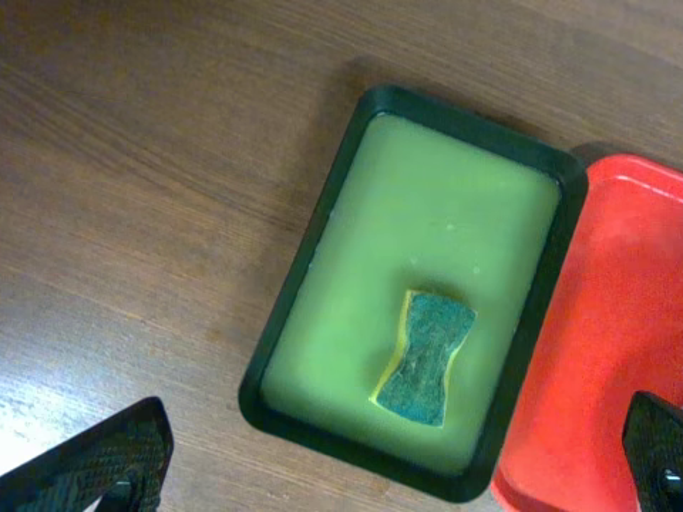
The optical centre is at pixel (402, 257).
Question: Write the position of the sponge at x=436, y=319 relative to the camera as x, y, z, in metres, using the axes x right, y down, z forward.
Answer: (0.027, 0.048, 0.355)

